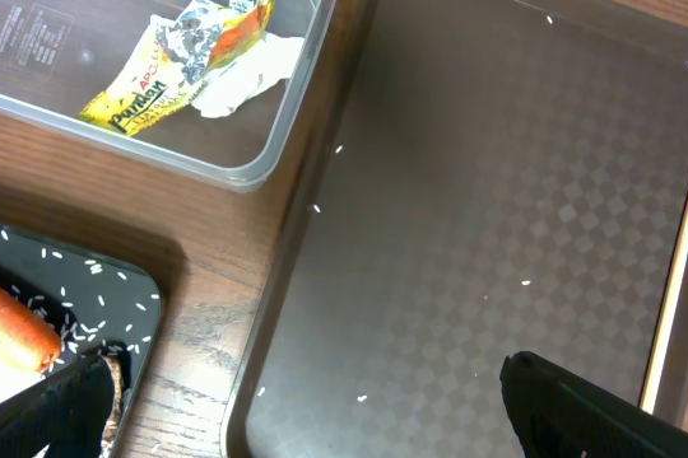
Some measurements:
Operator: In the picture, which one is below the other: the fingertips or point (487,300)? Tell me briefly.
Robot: The fingertips appear below point (487,300) in the picture.
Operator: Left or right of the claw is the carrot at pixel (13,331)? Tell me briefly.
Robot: left
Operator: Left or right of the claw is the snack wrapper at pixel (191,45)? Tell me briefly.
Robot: left
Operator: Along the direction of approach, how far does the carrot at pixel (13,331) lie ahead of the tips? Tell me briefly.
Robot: It's 11.9 cm.
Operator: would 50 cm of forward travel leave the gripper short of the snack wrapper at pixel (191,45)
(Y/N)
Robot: N.
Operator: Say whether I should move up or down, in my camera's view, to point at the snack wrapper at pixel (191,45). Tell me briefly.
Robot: Should be up.
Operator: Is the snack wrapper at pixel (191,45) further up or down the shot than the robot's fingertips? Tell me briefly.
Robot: The snack wrapper at pixel (191,45) is further up in the shot.
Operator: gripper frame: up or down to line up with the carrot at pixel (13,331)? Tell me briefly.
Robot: Move down.
